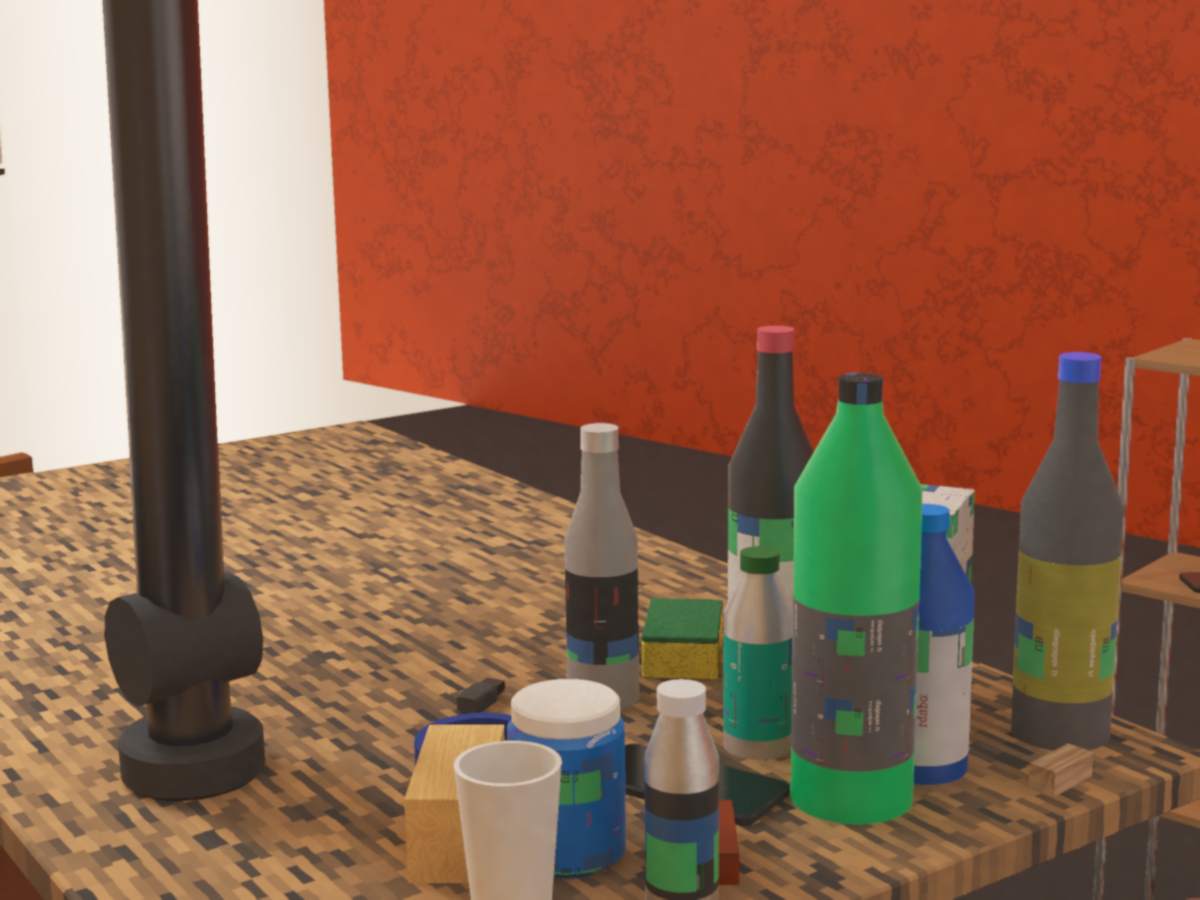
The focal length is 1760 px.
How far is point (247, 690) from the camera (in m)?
1.492
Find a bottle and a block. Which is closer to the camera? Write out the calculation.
Bottle: at (681, 798), depth: about 108.4 cm
Block: at (1060, 770), depth: about 127.1 cm
Comparison: 108.4 < 127.1
Answer: bottle
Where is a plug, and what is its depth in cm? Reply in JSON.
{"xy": [480, 695], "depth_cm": 143.3}
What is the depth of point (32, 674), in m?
1.535
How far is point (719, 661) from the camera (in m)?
1.525
